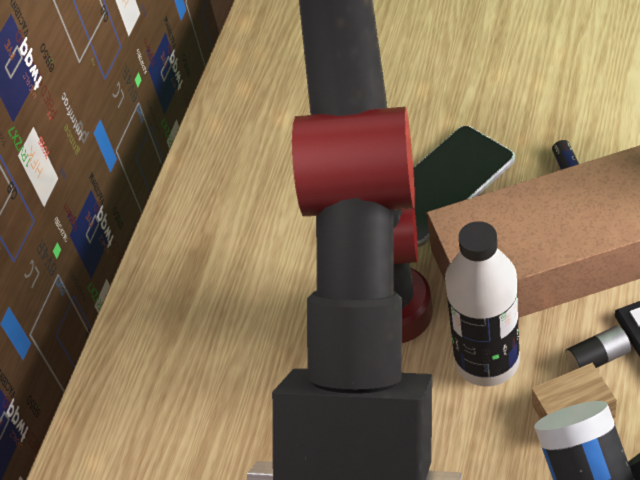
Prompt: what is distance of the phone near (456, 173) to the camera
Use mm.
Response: 1208 millimetres

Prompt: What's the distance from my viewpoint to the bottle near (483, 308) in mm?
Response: 968 millimetres

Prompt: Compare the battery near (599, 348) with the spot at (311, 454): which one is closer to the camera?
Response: the spot at (311, 454)

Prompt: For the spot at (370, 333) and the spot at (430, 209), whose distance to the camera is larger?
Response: the spot at (430, 209)

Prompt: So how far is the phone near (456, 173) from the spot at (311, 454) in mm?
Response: 619 millimetres

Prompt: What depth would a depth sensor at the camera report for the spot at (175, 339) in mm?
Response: 1143 millimetres

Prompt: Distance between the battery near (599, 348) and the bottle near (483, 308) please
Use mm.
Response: 136 millimetres

